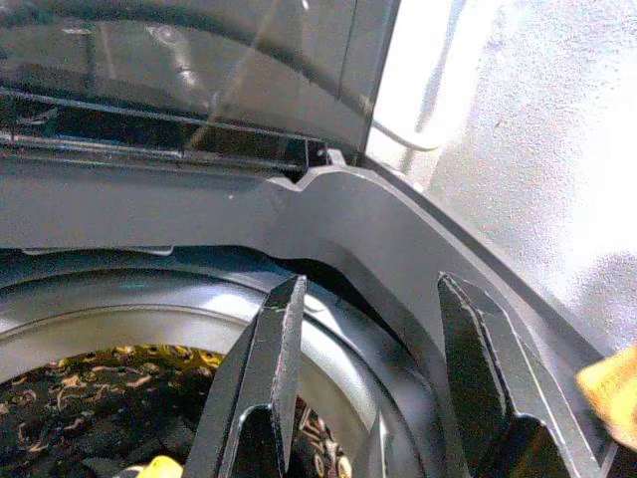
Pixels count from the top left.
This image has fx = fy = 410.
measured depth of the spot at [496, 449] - 7.0 centimetres
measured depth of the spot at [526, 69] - 57.5 centimetres
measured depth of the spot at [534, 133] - 56.5 centimetres
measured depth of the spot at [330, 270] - 37.6 centimetres
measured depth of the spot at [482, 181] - 62.5 centimetres
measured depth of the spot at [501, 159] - 60.3 centimetres
